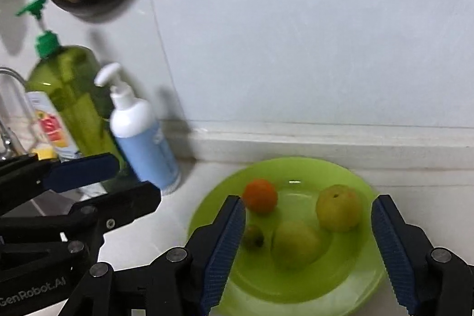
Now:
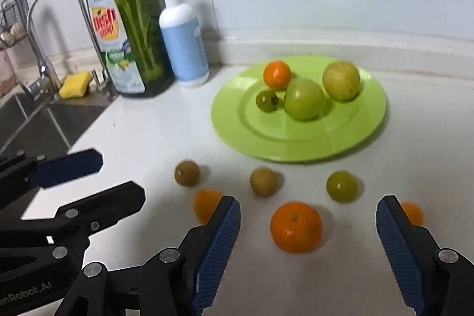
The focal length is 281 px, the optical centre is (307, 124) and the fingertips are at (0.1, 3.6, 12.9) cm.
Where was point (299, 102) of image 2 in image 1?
[289, 247]
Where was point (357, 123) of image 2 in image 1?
[360, 269]
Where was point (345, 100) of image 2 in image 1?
[344, 232]
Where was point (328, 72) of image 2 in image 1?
[324, 204]
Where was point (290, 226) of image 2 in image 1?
out of view
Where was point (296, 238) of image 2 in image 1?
out of view
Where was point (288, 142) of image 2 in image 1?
[281, 299]
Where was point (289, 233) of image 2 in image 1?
out of view
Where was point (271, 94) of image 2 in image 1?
[256, 231]
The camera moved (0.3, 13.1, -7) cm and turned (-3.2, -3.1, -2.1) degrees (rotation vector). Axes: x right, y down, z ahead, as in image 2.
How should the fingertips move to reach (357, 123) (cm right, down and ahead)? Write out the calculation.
Same point in image 1: (360, 269)
Lens distortion: too large to triangulate
Estimated depth ≈ 31.3 cm
Right of the camera = (x - centre x) * depth / focal length = (357 - 307) * 31.3 / 281 = 5.6 cm
Down from the camera = (y - centre y) * depth / focal length = (123 - 124) * 31.3 / 281 = -0.1 cm
Offset = (right, down, depth) - fingertips = (5.6, -0.1, 31.3) - (0.1, 3.6, 12.9) = (5.5, -3.7, 18.4) cm
Is that point where the fingertips would close? no
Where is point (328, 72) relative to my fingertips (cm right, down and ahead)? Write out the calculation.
Same point in image 1: (324, 204)
Lens distortion: small
With the camera's turn undone = (324, 204) rotated by (3.2, 3.1, 2.1) degrees = (336, 188)
Parallax in y = 188 - 72 = 116 px
Pixels from centre = 188 - 124 = 64 px
Depth = (focal length * move down - pixels from centre * move ahead) / parallax = (281 * 13.1 - 64 * (-7)) / 116 = (3681.1 - (-448)) / 116 = 4129.1 / 116 = 35.6 cm
Right of the camera = (x - centre x) * depth / focal length = (328 - 307) * 35.6 / 281 = 2.7 cm
Down from the camera = (y - centre y) * depth / focal length = (72 - 124) * 35.6 / 281 = -6.6 cm
Offset = (right, down, depth) - fingertips = (2.7, -6.6, 35.6) - (0.1, 3.6, 12.9) = (2.6, -10.2, 22.7) cm
Is that point where the fingertips would close? no
